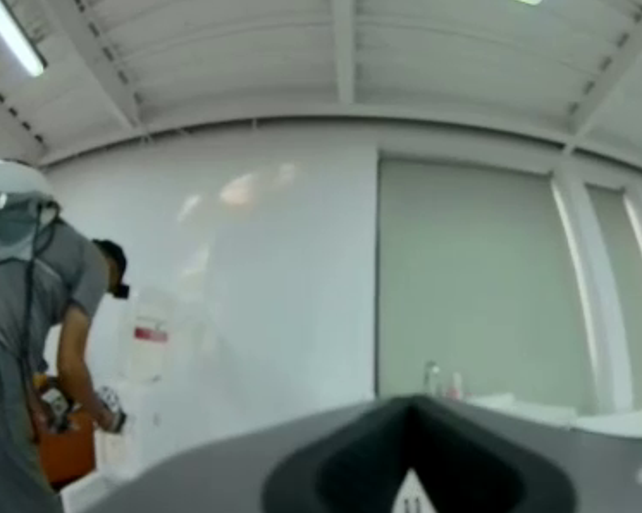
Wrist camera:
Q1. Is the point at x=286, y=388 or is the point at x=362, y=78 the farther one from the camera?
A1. The point at x=362, y=78

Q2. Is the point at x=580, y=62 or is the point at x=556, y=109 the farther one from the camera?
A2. The point at x=556, y=109

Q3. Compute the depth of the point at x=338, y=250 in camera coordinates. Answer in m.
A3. 1.57 m

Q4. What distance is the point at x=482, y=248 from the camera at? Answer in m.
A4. 1.58 m

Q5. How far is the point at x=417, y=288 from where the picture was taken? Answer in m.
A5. 1.55 m

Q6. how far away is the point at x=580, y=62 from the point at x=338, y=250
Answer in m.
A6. 2.27 m

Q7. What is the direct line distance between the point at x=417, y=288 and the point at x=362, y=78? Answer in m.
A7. 1.59 m

